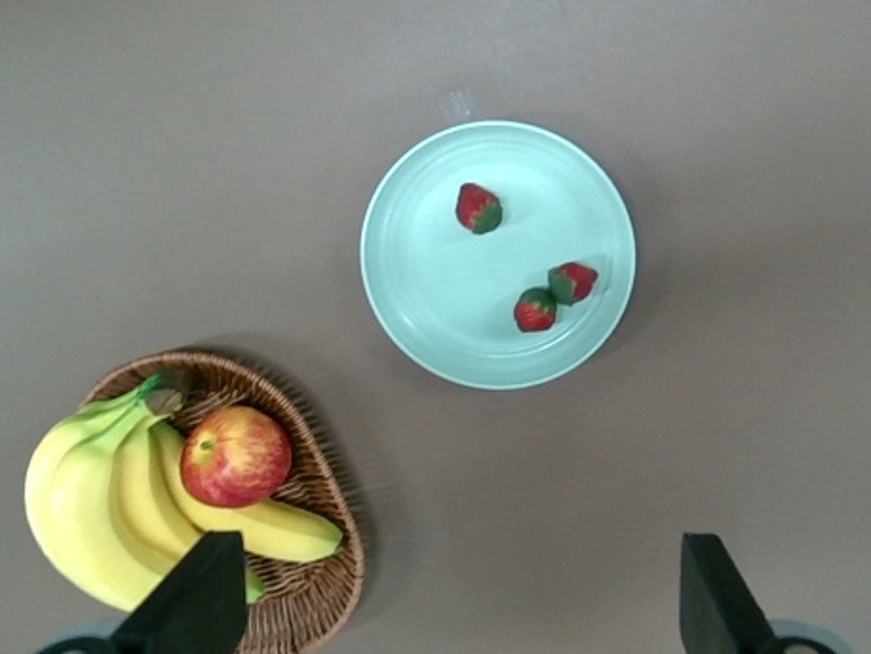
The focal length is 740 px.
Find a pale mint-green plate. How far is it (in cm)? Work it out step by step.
Pixel: (444, 282)
Edges: (362, 255), (634, 255)
Size in pixels = 634 - 362 = 272 px
Real size ≈ 19.7 cm
Distance from the camera = focal length * real size / size in pixels = 740 * 19.7 / 272 = 53.6 cm
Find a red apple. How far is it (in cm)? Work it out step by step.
Pixel: (236, 453)
Edges: (183, 456), (291, 456)
Size in pixels = 291 - 183 = 108 px
Real size ≈ 7.7 cm
Distance from the camera = focal length * real size / size in pixels = 740 * 7.7 / 108 = 52.8 cm
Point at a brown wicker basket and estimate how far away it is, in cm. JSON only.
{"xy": [309, 603], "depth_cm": 62.0}
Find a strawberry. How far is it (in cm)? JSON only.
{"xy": [537, 305], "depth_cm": 53.0}
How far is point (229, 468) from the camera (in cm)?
52.5
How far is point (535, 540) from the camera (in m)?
0.61
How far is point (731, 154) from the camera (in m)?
0.53
